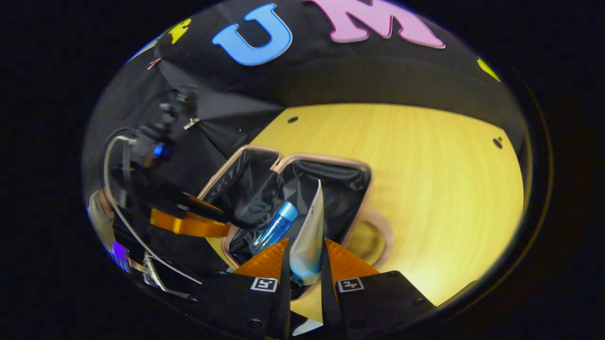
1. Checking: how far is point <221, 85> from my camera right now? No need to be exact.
60 centimeters.
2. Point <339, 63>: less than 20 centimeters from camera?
Nope.
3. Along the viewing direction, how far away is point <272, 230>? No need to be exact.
30 centimeters.
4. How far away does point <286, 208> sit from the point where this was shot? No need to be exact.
31 centimeters.
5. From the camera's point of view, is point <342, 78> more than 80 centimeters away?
Nope.
